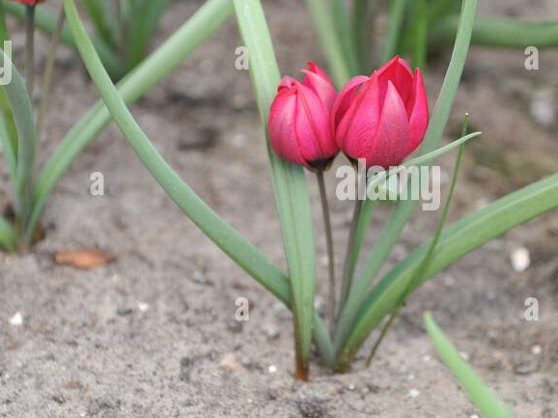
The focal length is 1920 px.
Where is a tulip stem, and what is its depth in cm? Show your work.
Position in the image: (330, 246)
Edges: (321, 170), (332, 329)
Apparent size = sqrt((332 - 321)^2 + (329 - 170)^2) = 159 px
Real size: about 4.9 cm
Depth = focal length * real size / apparent size = 1920 * 4.9 / 159 = 59.2 cm
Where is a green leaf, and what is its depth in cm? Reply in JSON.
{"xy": [205, 13], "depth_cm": 65.6}
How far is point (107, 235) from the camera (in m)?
0.69
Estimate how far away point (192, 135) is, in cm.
74.7
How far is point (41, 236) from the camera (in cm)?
68.4
